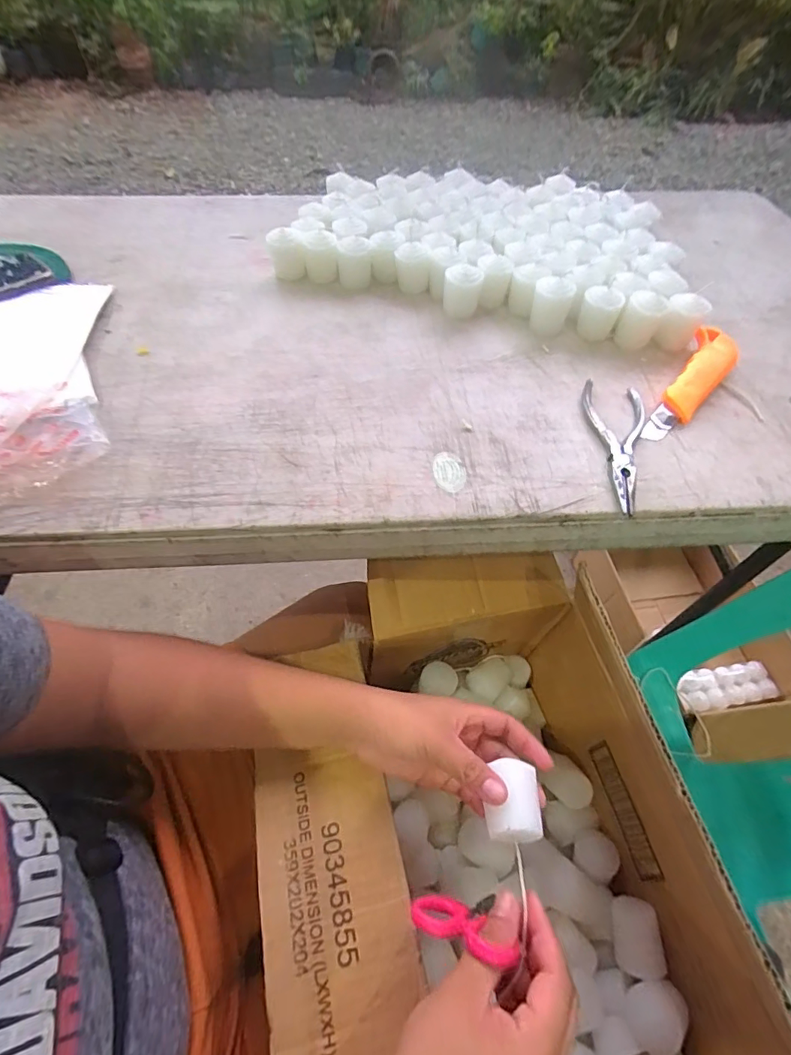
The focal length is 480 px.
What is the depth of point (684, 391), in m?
0.438
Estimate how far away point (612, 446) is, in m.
0.397
